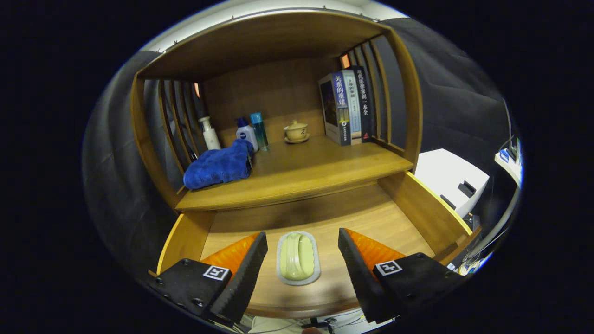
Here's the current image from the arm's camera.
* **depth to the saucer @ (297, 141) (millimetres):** 492
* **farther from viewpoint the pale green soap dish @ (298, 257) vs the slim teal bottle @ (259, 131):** slim teal bottle
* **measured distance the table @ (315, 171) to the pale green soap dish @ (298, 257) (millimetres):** 193
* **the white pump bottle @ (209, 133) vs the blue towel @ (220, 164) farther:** white pump bottle
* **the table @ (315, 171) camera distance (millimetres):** 307
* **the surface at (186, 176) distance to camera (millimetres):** 283
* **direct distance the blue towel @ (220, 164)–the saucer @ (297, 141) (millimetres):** 270
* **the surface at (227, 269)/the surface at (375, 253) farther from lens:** surface at (375, 253)
